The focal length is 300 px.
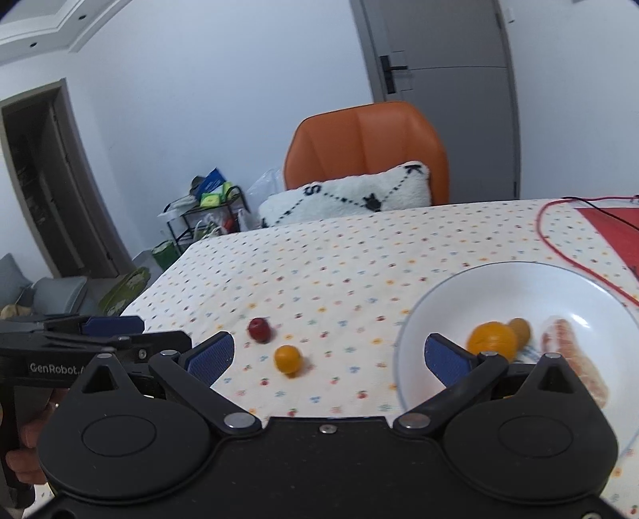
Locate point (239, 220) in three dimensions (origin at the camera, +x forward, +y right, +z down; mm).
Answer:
(1982, -618, -301)

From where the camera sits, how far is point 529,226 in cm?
35.6

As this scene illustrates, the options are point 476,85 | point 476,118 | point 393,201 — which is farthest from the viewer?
point 476,118

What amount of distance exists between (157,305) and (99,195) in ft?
8.520

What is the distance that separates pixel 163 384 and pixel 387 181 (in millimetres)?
801

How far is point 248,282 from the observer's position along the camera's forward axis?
15.86 inches

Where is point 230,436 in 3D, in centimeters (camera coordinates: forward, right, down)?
(5.1, -2.0, 3.5)

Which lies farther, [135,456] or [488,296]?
[488,296]

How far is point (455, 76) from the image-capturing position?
1.372 m

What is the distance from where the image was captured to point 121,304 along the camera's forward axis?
1.969m

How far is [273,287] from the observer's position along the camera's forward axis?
14.78 inches

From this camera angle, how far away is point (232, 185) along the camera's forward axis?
1.952m

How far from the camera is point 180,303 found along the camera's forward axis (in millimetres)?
394

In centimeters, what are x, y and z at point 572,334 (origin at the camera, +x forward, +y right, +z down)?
(17.9, 20.1, 5.9)

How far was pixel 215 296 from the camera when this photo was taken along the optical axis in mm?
388

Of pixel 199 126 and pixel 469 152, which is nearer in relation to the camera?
pixel 469 152

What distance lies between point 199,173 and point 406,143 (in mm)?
1747

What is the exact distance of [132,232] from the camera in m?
2.468

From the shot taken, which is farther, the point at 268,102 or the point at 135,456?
the point at 268,102

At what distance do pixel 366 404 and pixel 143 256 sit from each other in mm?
2993

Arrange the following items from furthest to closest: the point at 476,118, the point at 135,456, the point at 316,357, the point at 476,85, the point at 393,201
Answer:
the point at 476,118 → the point at 476,85 → the point at 393,201 → the point at 316,357 → the point at 135,456

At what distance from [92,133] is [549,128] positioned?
3.384 metres

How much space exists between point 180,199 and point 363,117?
5.430 feet
